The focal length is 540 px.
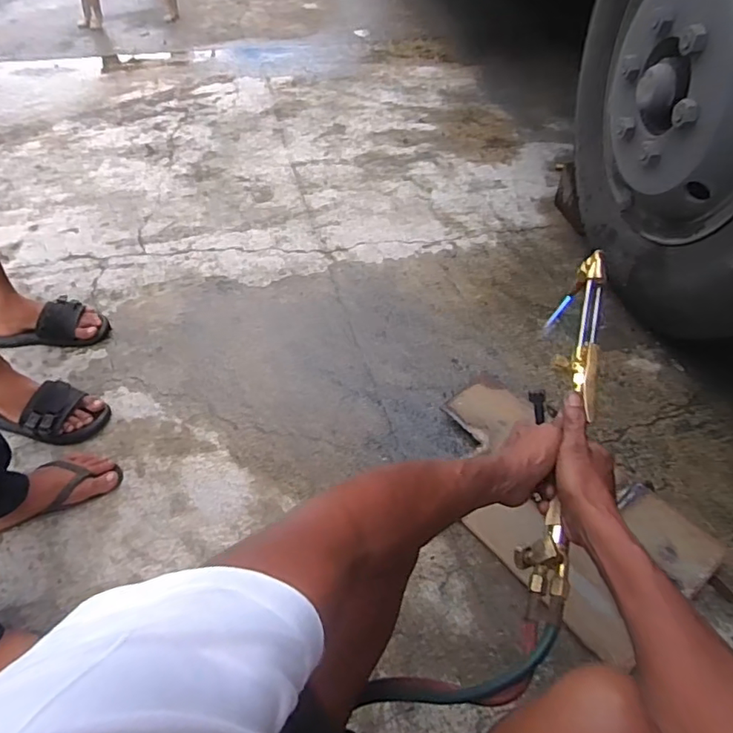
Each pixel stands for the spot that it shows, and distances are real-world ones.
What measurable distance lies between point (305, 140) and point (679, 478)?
157.5 cm

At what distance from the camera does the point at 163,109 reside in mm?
2085

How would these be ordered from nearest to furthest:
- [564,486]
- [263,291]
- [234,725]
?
[234,725] < [564,486] < [263,291]

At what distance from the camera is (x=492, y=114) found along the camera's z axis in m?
1.927

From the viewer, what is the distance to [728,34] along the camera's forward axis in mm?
786

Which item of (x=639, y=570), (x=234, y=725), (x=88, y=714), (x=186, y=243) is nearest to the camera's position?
(x=88, y=714)

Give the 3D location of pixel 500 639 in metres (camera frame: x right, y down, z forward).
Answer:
(0.189, 0.386, 0.758)

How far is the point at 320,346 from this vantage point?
1174 millimetres

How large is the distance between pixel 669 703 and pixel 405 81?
228.5 cm

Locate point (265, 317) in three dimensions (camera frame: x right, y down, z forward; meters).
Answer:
(-0.232, -0.111, 1.231)

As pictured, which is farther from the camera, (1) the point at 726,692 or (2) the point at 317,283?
(2) the point at 317,283

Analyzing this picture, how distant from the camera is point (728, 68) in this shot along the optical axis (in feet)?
2.600

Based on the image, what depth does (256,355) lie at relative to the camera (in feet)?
3.786

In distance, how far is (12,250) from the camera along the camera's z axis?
1458 millimetres

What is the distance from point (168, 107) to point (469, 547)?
2.038 m

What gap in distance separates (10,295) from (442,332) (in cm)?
93.4

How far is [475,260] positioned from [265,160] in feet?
2.764

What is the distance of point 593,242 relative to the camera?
1.314 metres

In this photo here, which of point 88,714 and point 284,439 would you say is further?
point 284,439

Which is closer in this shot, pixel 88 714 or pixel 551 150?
pixel 88 714

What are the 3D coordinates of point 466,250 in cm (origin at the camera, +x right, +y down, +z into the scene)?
(25.8, -30.0, 138.9)

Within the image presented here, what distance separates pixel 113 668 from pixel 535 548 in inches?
17.04

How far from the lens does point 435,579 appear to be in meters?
0.800
